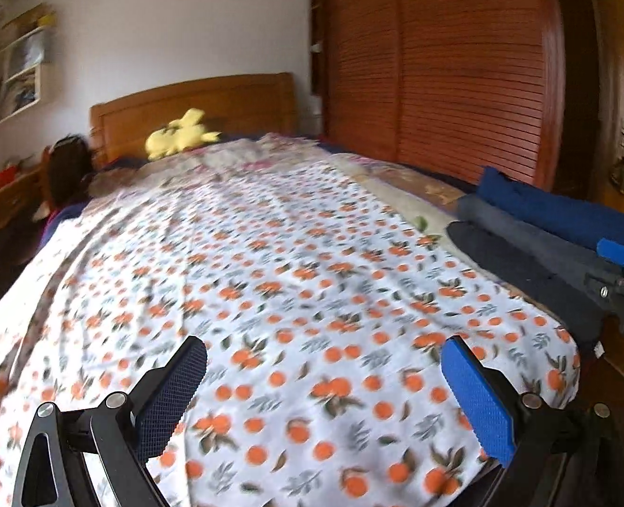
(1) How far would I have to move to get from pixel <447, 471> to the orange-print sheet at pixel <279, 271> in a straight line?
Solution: Roughly 43cm.
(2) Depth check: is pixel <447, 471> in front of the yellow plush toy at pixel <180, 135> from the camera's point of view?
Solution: yes
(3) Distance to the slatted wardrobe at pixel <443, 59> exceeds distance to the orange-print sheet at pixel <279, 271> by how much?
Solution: 24cm more distance.
